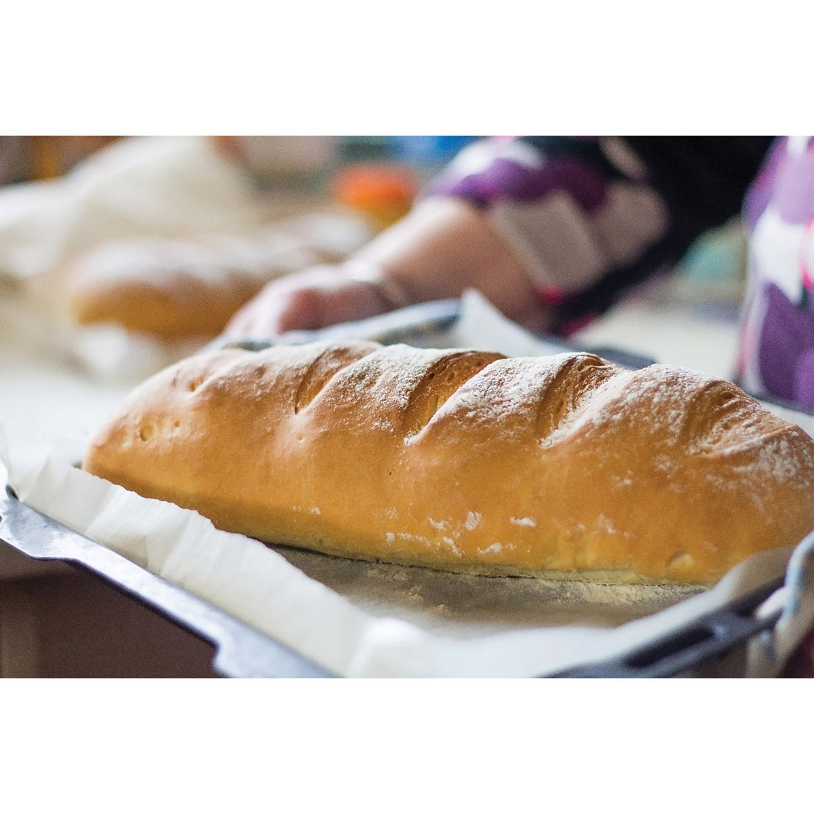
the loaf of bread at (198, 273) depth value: 1320 millimeters
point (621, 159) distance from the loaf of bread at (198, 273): 402 millimeters
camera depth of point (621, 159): 1157 millimeters
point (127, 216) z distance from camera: 1495 millimeters
